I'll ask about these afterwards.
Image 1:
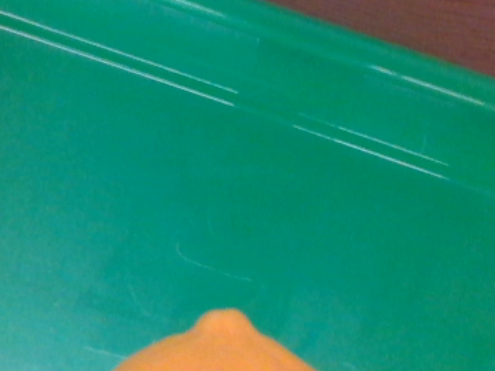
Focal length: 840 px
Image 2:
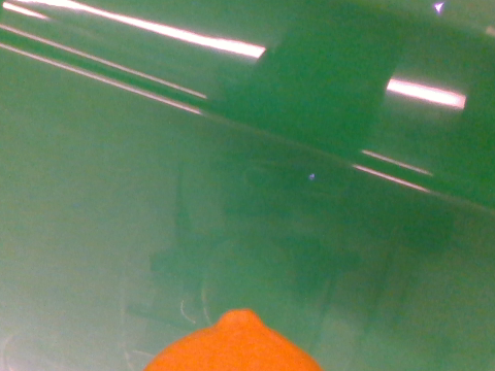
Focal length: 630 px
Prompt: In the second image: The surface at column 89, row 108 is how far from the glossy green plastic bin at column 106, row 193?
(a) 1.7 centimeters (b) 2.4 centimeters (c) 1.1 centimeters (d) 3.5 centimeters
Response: (d) 3.5 centimeters

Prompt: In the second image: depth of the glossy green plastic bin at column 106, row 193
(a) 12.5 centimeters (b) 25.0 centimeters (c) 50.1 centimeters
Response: (b) 25.0 centimeters

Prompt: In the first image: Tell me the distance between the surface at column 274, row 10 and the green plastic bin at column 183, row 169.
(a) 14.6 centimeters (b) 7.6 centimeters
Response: (a) 14.6 centimeters

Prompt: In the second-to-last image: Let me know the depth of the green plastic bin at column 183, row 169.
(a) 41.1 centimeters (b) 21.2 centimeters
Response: (a) 41.1 centimeters

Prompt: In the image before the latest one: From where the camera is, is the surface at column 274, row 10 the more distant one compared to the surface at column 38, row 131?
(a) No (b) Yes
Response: (a) No

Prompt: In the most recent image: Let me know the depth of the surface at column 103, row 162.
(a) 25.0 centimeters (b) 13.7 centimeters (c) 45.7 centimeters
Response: (a) 25.0 centimeters

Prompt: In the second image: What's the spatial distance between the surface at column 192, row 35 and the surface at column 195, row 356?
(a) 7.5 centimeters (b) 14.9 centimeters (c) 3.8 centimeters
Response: (b) 14.9 centimeters

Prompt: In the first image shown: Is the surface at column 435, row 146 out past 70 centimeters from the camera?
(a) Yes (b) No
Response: (b) No

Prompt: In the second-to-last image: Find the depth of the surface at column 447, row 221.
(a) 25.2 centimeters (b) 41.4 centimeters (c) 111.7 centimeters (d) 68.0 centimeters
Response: (b) 41.4 centimeters

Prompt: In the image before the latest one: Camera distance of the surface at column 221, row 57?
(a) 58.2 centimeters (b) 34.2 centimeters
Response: (b) 34.2 centimeters

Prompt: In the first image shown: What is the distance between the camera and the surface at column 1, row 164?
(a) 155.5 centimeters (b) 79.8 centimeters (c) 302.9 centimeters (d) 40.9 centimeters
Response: (d) 40.9 centimeters

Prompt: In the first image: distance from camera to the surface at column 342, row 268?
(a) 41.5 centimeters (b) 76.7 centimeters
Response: (a) 41.5 centimeters

